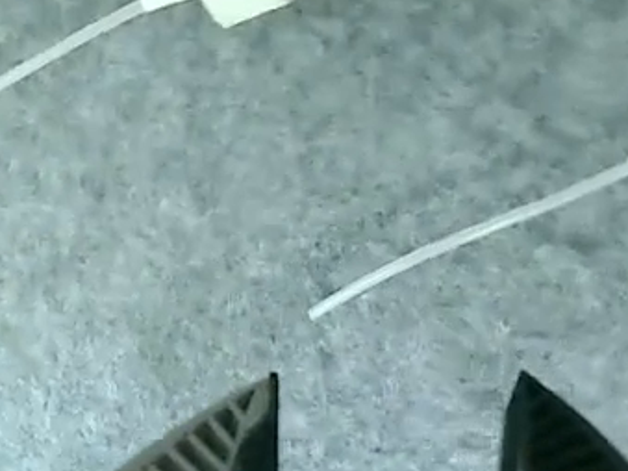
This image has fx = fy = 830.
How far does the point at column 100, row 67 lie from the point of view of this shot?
23.7 cm.
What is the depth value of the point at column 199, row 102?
23.1 cm.
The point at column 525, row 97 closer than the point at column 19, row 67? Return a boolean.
True
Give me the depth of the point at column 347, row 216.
22.9 cm.
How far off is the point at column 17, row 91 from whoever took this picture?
24.9 cm.
